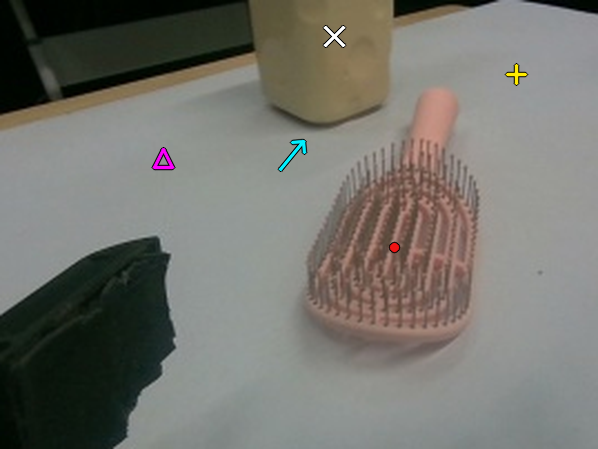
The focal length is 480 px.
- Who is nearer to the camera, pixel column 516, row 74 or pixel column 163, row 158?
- pixel column 163, row 158
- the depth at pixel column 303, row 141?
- approximately 346 millimeters
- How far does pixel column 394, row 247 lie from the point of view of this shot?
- approximately 218 millimeters
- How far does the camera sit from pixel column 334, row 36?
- approximately 321 millimeters
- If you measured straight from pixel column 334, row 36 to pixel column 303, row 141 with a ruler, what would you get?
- approximately 72 millimeters
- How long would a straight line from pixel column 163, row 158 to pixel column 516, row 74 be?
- approximately 315 millimeters
